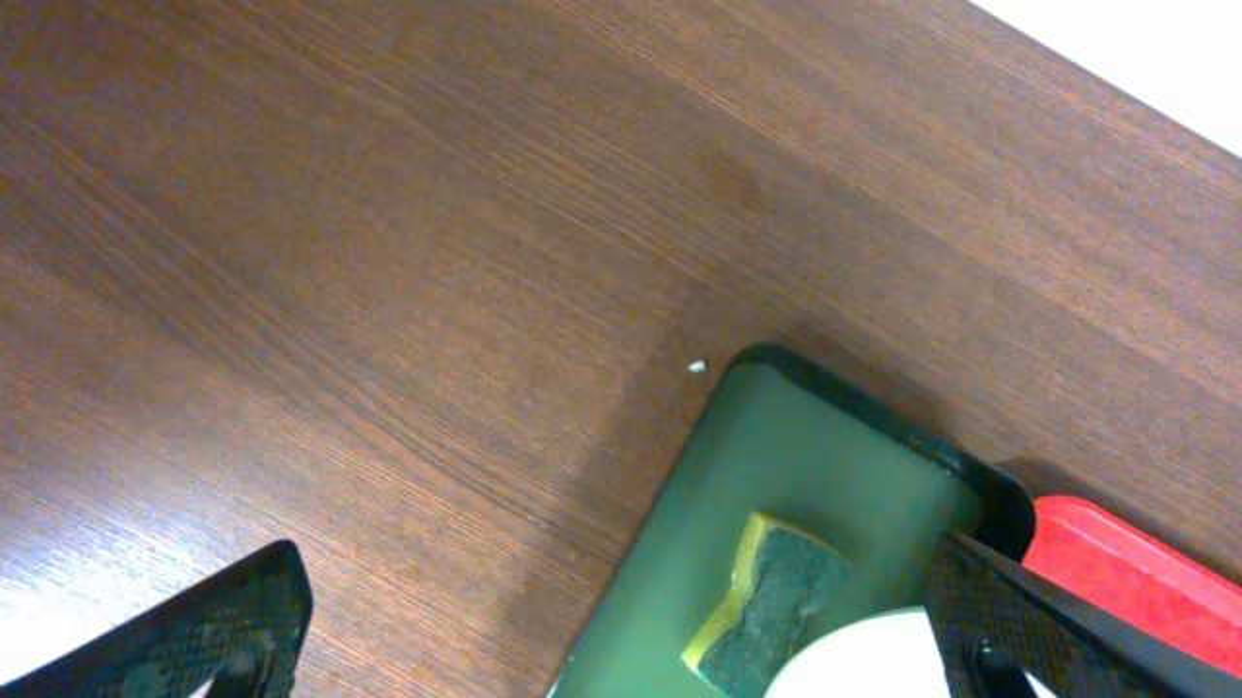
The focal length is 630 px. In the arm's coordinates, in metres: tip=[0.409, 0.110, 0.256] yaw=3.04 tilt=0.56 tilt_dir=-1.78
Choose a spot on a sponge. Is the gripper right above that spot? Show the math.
Sponge: pixel (790, 571)
Spot straight below the gripper: (588, 457)
Error right in the picture ≈ 0.115 m
Error up in the picture ≈ -0.064 m
Picture right, in the arm's axes = (cos(yaw), sin(yaw)) = (cos(3.04), sin(3.04)) = (-0.995, 0.101)
Picture up, in the arm's axes = (-sin(yaw), cos(yaw)) = (-0.101, -0.995)
Move = error right × picture right + error up × picture up = 0.115 × (-0.995, 0.101) + (-0.064) × (-0.101, -0.995) = (-0.108, 0.075) m
Target = tip + move = (0.409, 0.110) + (-0.108, 0.075) = (0.301, 0.185) m
Distance to move = √((-0.108)² + 0.075²) = 0.131 m
Lined up (within 0.02 m)? 0.131 ≥ 0.02, so no
